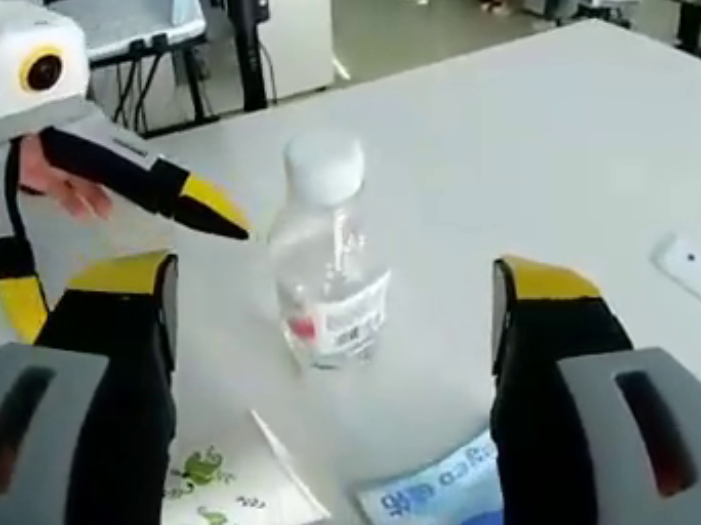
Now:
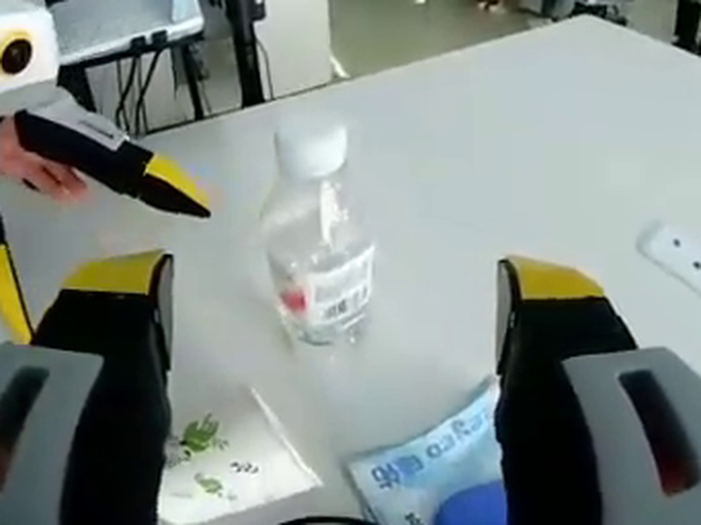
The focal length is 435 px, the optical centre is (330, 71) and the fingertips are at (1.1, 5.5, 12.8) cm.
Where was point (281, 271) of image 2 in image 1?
[290, 298]
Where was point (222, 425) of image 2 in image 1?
[226, 458]
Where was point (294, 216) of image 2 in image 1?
[303, 236]
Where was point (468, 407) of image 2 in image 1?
[482, 433]
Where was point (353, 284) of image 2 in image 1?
[366, 311]
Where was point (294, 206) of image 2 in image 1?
[304, 226]
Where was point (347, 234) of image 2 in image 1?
[360, 260]
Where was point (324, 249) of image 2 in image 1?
[337, 276]
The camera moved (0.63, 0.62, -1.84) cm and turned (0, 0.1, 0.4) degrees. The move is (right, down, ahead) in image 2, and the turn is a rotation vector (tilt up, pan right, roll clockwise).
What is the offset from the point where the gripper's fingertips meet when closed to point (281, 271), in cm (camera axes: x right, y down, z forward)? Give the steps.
Match in image 1: (290, 298)
Lens distortion: too large to triangulate
Depth ≈ 20.4 cm
Right of the camera ≈ -2.5 cm
Down from the camera ≈ 10.2 cm
Offset = (right, down, depth) - fingertips = (-2.5, 10.2, 20.4) - (1.1, 5.5, 12.8) = (-3.6, 4.7, 7.6) cm
Would the fingertips close on that exact spot? no
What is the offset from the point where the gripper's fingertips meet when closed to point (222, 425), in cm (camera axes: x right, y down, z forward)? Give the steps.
Match in image 1: (226, 458)
Lens distortion: too large to triangulate
Depth ≈ 15.4 cm
Right of the camera ≈ -5.3 cm
Down from the camera ≈ 17.3 cm
Offset = (right, down, depth) - fingertips = (-5.3, 17.3, 15.4) - (1.1, 5.5, 12.8) = (-6.4, 11.8, 2.6) cm
Would the fingertips close on that exact spot? no
